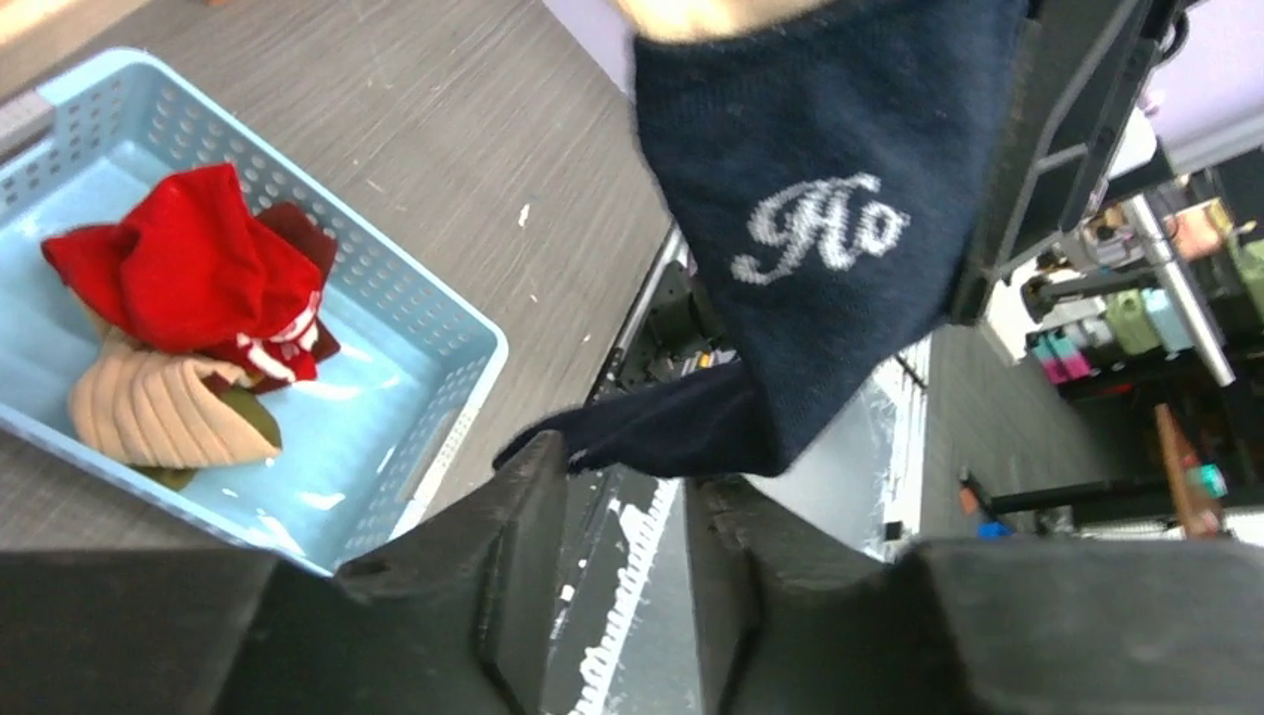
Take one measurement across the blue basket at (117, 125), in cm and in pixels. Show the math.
Actual size ≈ 21.8 cm
Edges: (118, 486), (291, 163)
Size in pixels = √((291 − 118)² + (486 − 163)²) = 366 px
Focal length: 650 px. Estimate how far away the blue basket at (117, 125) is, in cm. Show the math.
Distance = focal length × actual size ÷ size in pixels = 650 × 21.8 ÷ 366 = 38.7 cm
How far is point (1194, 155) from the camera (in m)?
0.702
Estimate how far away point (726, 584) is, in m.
0.064
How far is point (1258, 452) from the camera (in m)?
3.553
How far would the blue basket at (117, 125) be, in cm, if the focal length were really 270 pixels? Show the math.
Distance = focal length × actual size ÷ size in pixels = 270 × 21.8 ÷ 366 = 16.1 cm
